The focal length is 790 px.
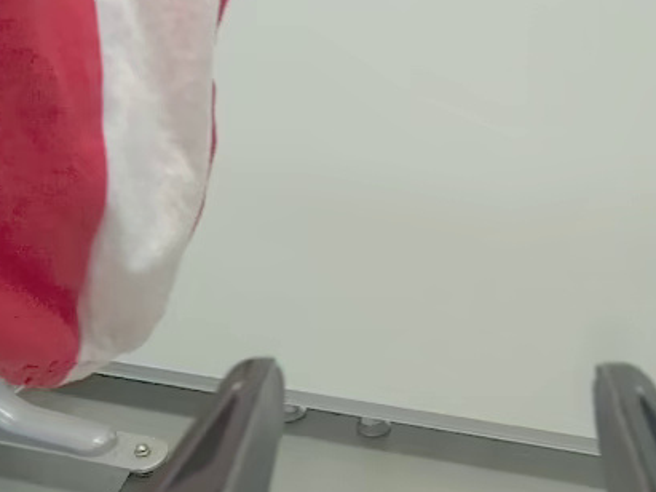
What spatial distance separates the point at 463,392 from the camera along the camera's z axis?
2.458 ft

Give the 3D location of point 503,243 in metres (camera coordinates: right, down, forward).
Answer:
(0.153, -0.001, 0.670)

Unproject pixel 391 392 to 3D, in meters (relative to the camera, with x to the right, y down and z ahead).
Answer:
(0.066, 0.149, 0.781)

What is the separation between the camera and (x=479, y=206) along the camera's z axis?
665mm

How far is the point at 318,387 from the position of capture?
813mm

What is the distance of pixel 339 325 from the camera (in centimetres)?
76.9

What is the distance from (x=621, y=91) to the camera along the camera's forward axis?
1.916ft

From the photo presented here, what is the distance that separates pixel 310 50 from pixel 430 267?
8.35 inches

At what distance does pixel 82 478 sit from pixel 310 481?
24.7 cm

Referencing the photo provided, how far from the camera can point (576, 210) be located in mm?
634

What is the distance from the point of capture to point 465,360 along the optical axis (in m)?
0.73

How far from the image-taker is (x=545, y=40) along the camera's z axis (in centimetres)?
59.1

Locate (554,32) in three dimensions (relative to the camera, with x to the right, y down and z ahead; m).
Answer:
(0.170, -0.158, 0.585)

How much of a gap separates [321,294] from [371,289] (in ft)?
0.17

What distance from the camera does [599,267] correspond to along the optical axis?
647 millimetres
